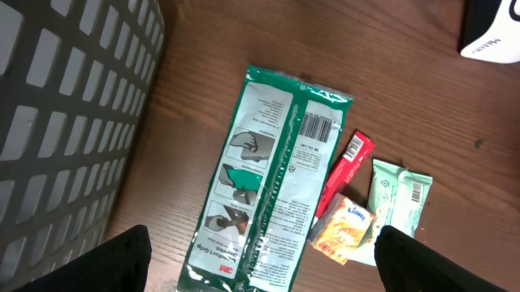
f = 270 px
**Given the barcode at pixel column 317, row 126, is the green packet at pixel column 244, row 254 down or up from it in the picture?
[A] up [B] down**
B

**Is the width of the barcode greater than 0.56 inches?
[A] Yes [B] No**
A

